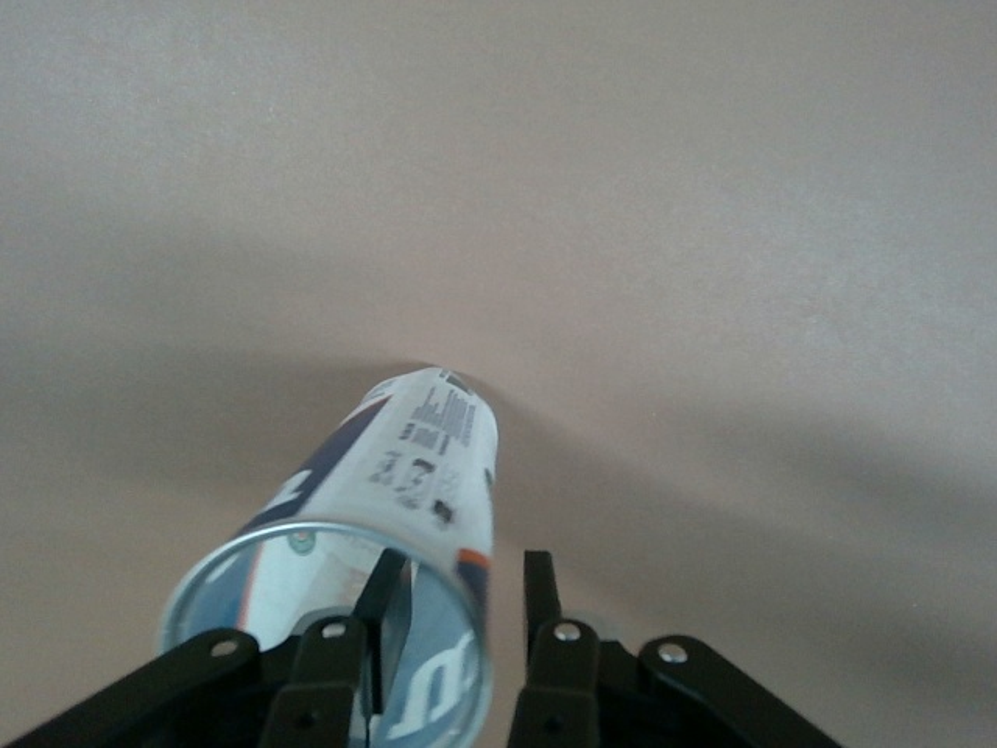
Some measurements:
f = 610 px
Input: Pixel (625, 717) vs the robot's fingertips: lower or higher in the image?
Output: Lower
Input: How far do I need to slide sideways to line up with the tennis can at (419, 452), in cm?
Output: 1.5 cm left
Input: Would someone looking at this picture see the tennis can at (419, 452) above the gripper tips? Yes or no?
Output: Yes
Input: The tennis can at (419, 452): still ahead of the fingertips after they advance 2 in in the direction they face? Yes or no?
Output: No
